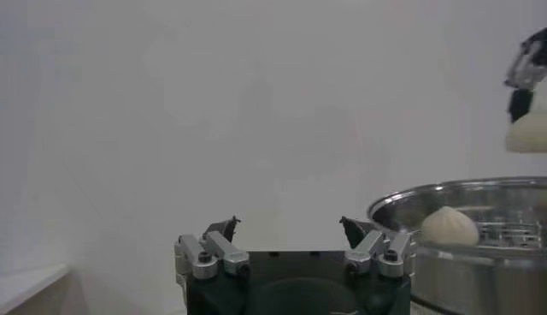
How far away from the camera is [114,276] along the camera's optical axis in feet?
2.174

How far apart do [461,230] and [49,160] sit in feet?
2.637

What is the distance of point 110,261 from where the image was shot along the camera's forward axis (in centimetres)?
65.8

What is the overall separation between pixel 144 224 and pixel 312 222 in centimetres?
39.8

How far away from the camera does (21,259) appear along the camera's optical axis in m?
0.641

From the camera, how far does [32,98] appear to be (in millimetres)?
606

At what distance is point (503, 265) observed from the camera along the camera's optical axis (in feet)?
0.798

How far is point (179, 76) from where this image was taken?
2.050ft

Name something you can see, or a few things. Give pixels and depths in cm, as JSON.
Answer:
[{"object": "steamer", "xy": [479, 266], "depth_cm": 25.3}]

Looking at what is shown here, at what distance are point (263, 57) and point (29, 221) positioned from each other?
64.8 centimetres

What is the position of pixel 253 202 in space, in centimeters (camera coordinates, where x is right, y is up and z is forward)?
(-5.1, -10.4, 66.9)

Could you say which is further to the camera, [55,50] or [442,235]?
[55,50]

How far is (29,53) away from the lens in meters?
0.596

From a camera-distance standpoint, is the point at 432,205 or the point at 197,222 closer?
the point at 432,205

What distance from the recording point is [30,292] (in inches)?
21.69

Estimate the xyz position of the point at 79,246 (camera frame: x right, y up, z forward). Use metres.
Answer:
(-0.454, -0.205, 0.648)

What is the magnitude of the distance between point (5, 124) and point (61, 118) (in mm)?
116
